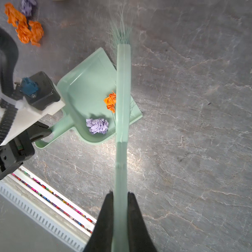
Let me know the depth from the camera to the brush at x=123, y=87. 3.7 inches.
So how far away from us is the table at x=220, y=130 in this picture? 10.6 inches.
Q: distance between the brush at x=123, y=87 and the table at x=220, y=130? 9.8 inches.
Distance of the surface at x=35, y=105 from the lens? 6.3 inches.
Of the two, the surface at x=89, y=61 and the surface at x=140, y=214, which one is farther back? The surface at x=89, y=61.
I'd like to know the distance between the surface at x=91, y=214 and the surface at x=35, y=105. 12.6 inches.
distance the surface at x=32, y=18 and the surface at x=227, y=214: 21.8 inches.
